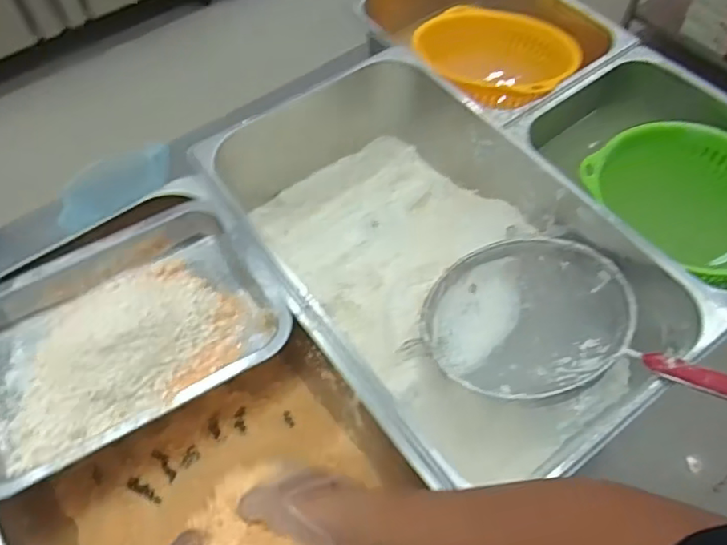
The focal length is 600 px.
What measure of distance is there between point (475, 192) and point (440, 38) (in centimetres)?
24.8

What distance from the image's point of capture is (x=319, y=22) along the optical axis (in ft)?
7.181

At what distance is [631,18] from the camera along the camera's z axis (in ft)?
6.661

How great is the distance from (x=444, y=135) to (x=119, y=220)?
1.358ft

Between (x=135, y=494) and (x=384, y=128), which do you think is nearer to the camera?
(x=135, y=494)

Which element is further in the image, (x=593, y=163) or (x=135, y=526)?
(x=593, y=163)

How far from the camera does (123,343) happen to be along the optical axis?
585 mm

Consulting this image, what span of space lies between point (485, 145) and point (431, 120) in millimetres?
97

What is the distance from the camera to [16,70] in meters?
2.165

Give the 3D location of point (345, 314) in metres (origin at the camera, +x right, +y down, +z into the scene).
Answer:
(-0.021, 0.051, 0.733)

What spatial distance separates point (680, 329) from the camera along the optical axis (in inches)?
24.06

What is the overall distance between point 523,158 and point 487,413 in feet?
0.953

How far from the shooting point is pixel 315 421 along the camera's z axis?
68.6 cm

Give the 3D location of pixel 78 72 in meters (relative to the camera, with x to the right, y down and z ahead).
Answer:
(-1.070, -0.750, 2.256)

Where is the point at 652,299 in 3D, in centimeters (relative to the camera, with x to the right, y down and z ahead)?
(30.1, 2.8, 63.3)

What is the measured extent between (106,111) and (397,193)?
1713mm

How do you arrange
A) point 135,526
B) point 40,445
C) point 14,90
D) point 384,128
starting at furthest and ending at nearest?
point 14,90, point 384,128, point 135,526, point 40,445

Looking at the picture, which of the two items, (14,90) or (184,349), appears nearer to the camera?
(184,349)

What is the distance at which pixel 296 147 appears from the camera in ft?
2.658

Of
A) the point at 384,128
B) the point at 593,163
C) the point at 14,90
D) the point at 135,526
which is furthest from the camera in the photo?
the point at 14,90

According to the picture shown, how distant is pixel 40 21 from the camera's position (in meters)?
2.023

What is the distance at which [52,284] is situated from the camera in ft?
2.089

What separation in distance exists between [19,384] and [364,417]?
347 mm
